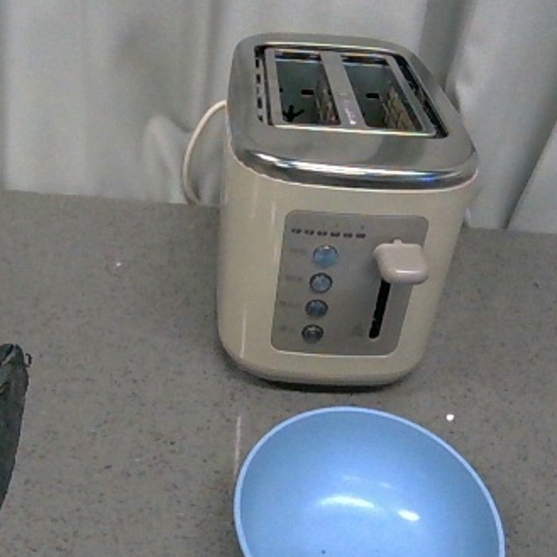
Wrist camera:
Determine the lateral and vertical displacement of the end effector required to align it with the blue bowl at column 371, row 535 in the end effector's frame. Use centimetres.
Right by 6.9cm; down by 27.0cm.
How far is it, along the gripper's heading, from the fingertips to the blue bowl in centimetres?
17.1cm.
